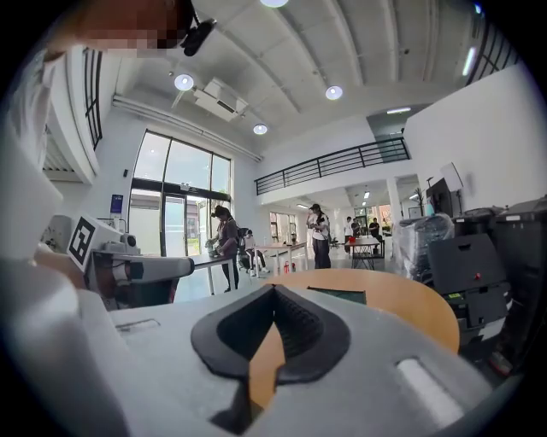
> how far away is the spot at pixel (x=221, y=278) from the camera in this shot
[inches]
Around 111.3 in.
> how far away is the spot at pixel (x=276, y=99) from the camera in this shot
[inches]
Around 146.0 in.
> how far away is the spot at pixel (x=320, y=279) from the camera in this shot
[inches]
Around 32.0 in.
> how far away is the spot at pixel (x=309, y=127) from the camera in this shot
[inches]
Around 177.4 in.
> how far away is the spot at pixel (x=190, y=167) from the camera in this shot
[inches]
Around 148.3 in.
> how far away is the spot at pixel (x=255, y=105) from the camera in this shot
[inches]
Around 152.5 in.
